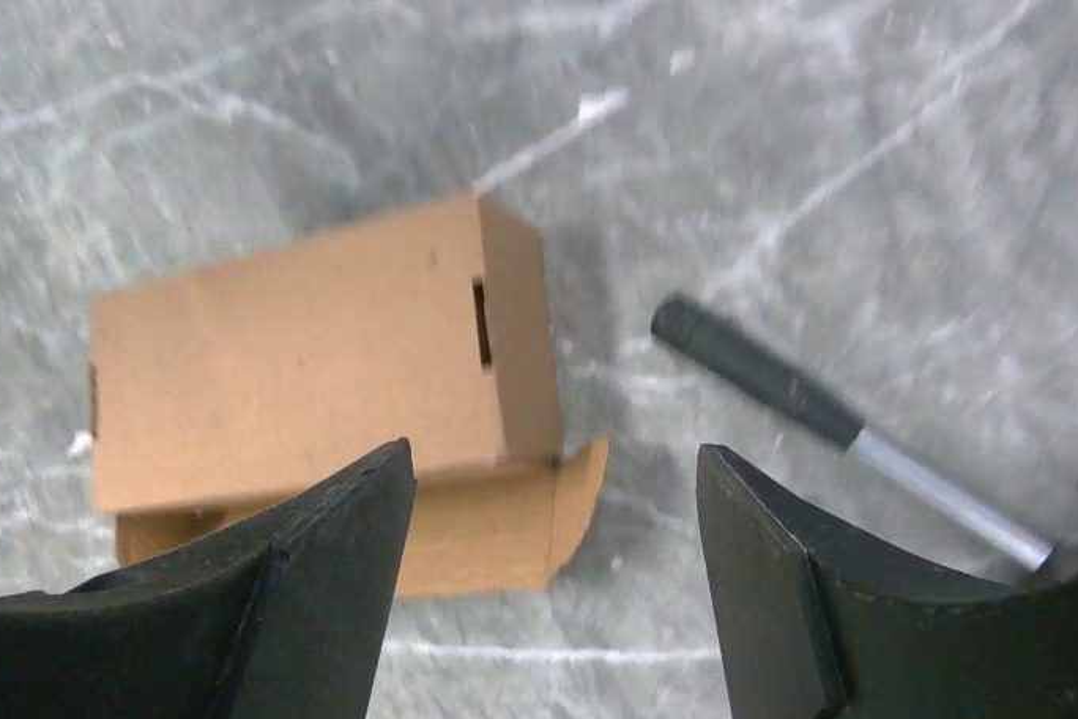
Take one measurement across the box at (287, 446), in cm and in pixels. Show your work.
Real size ≈ 19.0 cm
Edge pixels: (93, 498), (553, 377)
Size in pixels = √((553 − 93)² + (498 − 377)²) = 476 px
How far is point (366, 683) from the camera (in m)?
0.117
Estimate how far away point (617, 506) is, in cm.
25.9
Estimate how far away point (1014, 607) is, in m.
0.042
